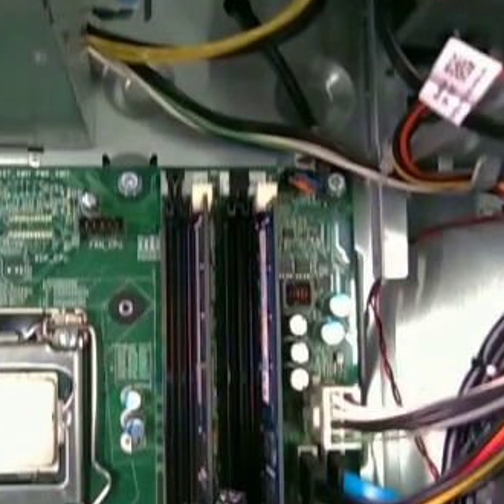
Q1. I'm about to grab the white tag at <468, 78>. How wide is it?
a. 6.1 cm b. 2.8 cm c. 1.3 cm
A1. c

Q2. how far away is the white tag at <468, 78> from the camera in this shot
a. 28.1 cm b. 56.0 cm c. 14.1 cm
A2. c

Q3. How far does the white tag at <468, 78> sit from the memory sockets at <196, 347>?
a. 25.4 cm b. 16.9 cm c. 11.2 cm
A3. c

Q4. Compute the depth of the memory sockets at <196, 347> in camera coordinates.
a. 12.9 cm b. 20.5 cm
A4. b

